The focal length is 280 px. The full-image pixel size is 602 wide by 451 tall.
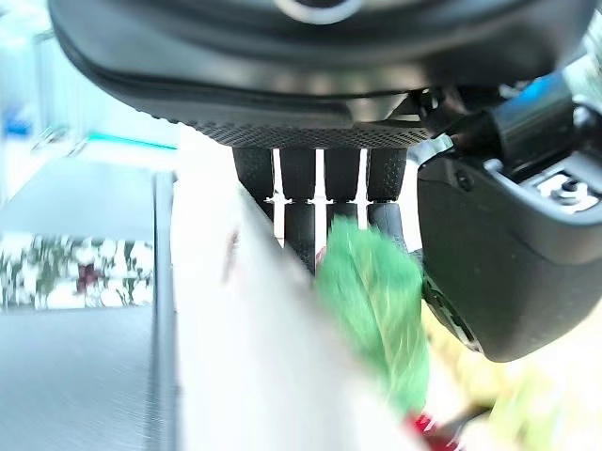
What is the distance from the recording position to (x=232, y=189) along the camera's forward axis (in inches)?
4.45

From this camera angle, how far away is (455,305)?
9.0 centimetres

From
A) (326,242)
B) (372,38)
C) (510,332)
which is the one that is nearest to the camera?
(372,38)

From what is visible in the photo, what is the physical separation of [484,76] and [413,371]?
0.082 m

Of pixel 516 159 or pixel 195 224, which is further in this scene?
pixel 195 224

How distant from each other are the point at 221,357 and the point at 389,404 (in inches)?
1.99

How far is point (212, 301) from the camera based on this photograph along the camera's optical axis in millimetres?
104

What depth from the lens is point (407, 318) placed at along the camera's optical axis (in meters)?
0.091

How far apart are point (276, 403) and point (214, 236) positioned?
7.8 cm

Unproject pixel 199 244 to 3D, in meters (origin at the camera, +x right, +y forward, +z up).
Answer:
(-0.055, 0.135, -0.004)

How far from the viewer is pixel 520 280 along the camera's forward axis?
0.065 meters

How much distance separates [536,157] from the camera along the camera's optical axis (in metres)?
0.055

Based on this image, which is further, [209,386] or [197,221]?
[197,221]

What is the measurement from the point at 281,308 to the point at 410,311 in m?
0.043

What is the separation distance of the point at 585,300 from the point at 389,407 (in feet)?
0.167

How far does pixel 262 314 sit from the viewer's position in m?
0.076

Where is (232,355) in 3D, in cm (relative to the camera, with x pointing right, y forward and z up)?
(-2.4, 8.2, -3.4)

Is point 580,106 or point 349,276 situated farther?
point 349,276

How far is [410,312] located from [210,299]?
0.231ft

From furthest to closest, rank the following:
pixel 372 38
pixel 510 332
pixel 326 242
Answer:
pixel 326 242 → pixel 510 332 → pixel 372 38

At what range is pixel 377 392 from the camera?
6.6 centimetres

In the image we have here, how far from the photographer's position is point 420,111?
0.197 feet

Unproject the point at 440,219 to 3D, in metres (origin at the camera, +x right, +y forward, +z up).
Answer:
(0.034, 0.080, 0.005)
